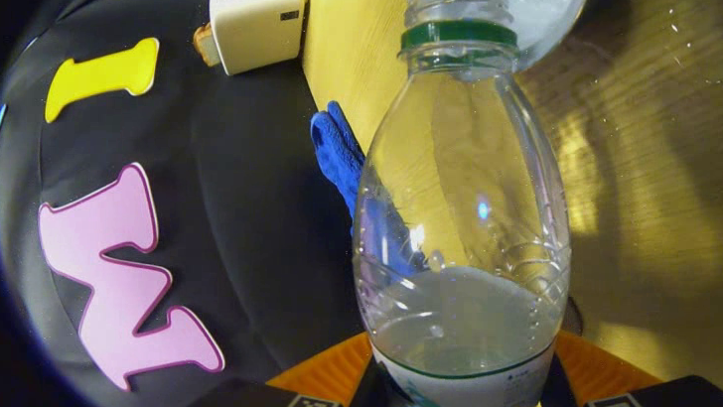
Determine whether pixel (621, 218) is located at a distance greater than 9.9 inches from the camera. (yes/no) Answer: no
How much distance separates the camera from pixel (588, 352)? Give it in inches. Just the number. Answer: 3.2
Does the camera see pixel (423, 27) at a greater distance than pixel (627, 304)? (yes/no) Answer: no
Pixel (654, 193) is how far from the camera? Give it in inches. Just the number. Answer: 3.7
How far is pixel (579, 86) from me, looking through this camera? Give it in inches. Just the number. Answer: 4.3
